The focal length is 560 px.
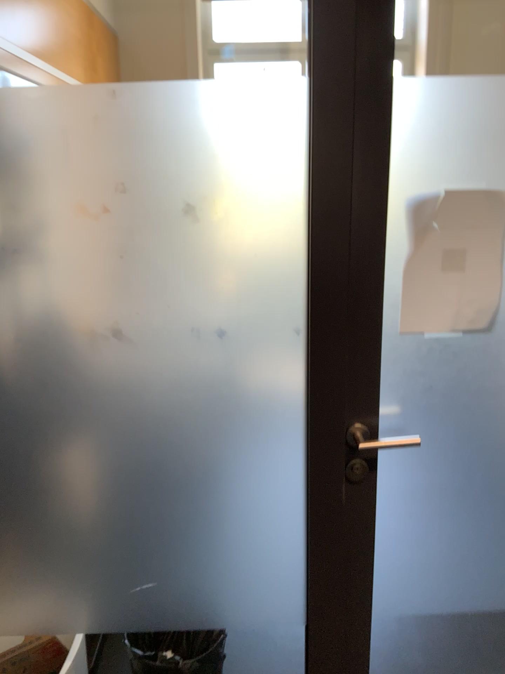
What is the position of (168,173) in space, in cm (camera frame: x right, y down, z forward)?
(-16, -30, 110)

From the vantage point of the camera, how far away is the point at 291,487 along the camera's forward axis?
4.25ft

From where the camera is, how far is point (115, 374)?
1206 mm

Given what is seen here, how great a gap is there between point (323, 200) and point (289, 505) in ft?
2.28

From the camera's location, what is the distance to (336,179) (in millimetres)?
1072

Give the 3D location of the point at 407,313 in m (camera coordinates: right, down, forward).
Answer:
(0.33, -0.03, 1.20)

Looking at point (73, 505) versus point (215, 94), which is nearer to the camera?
point (215, 94)

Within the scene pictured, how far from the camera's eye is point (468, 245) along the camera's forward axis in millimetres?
1163

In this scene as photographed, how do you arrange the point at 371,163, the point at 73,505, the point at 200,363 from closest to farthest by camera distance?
1. the point at 371,163
2. the point at 200,363
3. the point at 73,505

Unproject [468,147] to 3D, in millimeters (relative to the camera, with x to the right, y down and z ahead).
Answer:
(426, -357, 1108)

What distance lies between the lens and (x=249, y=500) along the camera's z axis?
1303 millimetres

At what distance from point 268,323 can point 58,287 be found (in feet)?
1.44

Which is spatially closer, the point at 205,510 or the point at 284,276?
the point at 284,276

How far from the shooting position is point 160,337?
118 centimetres

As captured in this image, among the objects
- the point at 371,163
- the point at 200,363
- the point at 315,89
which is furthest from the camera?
the point at 200,363

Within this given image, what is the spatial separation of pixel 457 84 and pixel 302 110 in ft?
1.01

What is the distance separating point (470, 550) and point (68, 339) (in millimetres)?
1051

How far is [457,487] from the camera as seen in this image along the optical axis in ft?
4.29

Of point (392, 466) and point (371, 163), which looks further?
point (392, 466)

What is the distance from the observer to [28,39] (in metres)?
2.64

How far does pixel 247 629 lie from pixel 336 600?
0.79 ft

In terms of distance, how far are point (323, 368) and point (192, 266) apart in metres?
0.34

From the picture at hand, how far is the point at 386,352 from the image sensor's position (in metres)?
1.20
